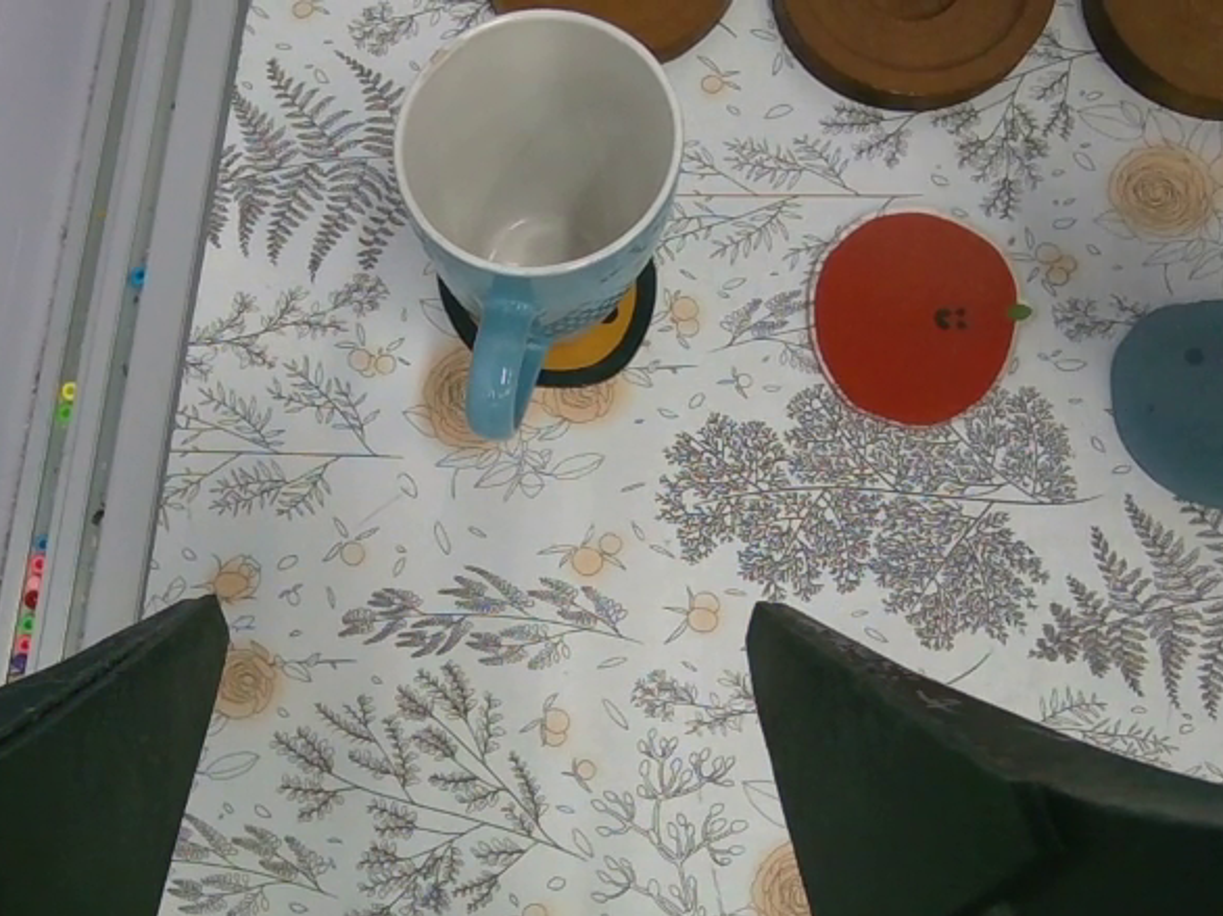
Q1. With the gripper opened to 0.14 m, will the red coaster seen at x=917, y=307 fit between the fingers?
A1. Yes.

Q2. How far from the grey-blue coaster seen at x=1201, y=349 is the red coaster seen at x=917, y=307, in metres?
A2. 0.106 m.

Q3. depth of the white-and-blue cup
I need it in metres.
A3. 0.320 m.

